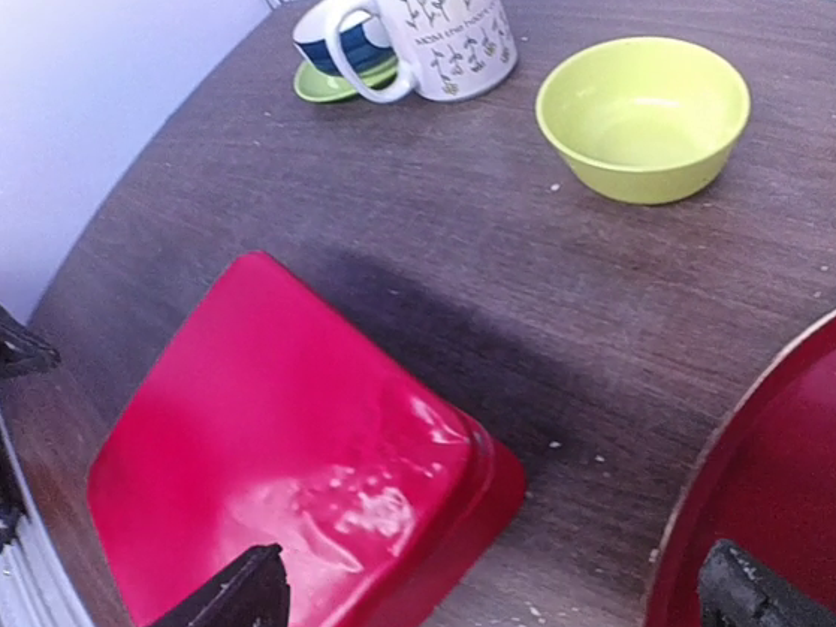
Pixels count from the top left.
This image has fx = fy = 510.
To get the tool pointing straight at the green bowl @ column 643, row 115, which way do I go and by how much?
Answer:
9.5cm to the right, 8.0cm up
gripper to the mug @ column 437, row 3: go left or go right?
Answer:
Left
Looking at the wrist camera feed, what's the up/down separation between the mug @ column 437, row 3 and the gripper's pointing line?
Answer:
15.2cm up
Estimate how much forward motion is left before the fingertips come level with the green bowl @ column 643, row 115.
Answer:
24.5cm
